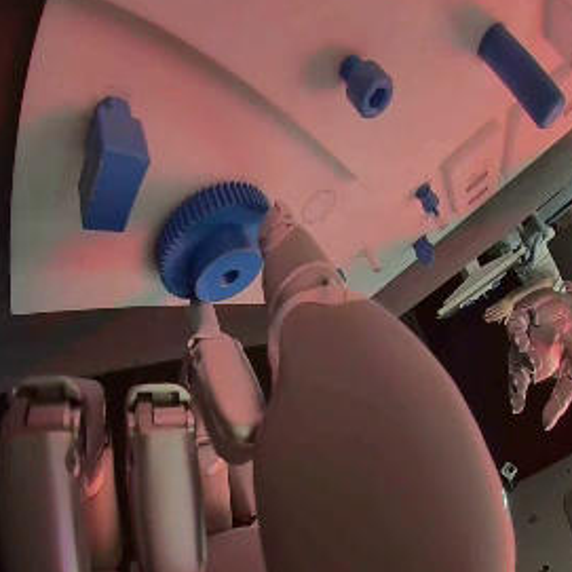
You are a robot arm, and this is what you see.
(1) Along the viewing direction, how far away is the small blue nut at (366, 83)?
Solution: 0.077 m
(2) Please estimate how far the blue block at (112, 163) lies from the gear at (214, 241).
Solution: 0.063 m
(3) Please tell me the depth of pixel (275, 93) as seen from the camera.
Solution: 0.082 m
(4) Which of the blue block at (112, 163) and the gear at (214, 241) is at the front, depth-wise?
Solution: The blue block
(5) Say whether pixel (463, 150) is located less than 0.1 m from the camera that shot this. Answer yes or no.
Solution: No
(6) Which lies at the greater depth: pixel (142, 328) or pixel (74, 201)?
Solution: Pixel (142, 328)
(7) Estimate the distance between the camera and pixel (330, 66).
Solution: 0.083 m
